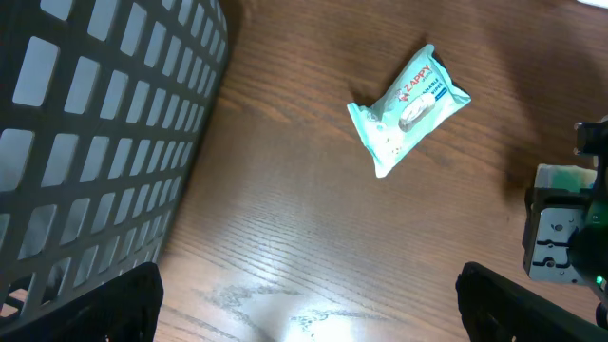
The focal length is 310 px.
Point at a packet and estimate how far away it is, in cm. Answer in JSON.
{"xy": [423, 99], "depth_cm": 29.8}
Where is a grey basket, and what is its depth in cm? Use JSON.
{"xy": [112, 63], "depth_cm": 16.0}
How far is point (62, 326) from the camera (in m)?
0.063
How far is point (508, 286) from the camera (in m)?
0.074
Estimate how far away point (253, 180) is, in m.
0.352
